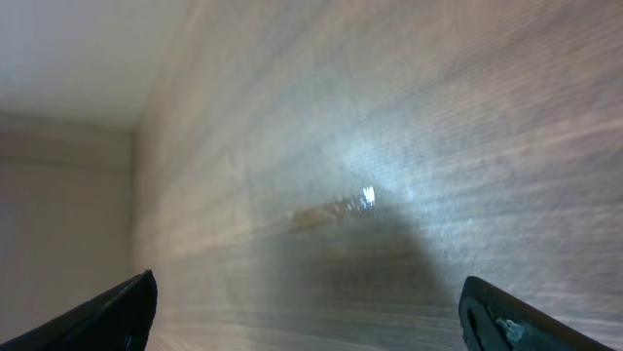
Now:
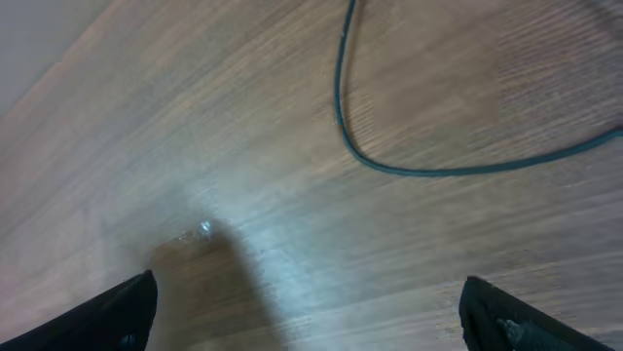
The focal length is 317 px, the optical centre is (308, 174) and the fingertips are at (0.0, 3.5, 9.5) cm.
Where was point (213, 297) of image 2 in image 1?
[379, 294]
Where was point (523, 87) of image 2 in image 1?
out of view
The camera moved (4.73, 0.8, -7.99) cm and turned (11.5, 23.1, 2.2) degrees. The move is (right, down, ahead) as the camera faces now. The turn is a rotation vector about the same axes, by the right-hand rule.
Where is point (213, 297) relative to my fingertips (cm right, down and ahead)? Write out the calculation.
Match in image 1: (379, 294)
Lens distortion: small
With the camera's turn undone = (379, 294) rotated by (-11.5, -23.1, -2.2) degrees = (256, 372)
Parallax in y = 372 − 297 = 75 px
Pixels from centre = 372 − 174 = 198 px
Depth = (focal length × move down − pixels from centre × move ahead) ÷ parallax = (317 × 0.8 − 198 × (-7.99)) ÷ 75 = (253.6 − (-1582.02)) ÷ 75 = 1835.62 ÷ 75 = 24.5 cm
Right of the camera = (x − centre x) × depth ÷ focal length = (213 − 308) × 24.5 ÷ 317 = -7.3 cm
Down from the camera = (y − centre y) × depth ÷ focal length = (297 − 174) × 24.5 ÷ 317 = 9.5 cm
From the fingertips = (right, down, depth) − fingertips = (-7.3, 9.5, 24.5) − (0.0, 3.5, 9.5) = (-7.3, 6.0, 15.0) cm
If I closed now, would that point be between the fingertips? no
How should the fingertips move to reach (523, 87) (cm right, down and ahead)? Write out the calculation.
Match in image 1: out of view, so can't triangulate
Depth by eye ≈ 17.1 cm
Right of the camera = (x − centre x) × depth ÷ focal length = (523 − 308) × 17.1 ÷ 317 = 11.6 cm
Down from the camera = (y − centre y) × depth ÷ focal length = (87 − 174) × 17.1 ÷ 317 = -4.7 cm
From the fingertips = (right, down, depth) − fingertips = (11.6, -4.7, 17.1) − (0.0, 3.5, 9.5) = (11.6, -8.2, 7.6) cm
If I closed now, would that point be between the fingertips? no
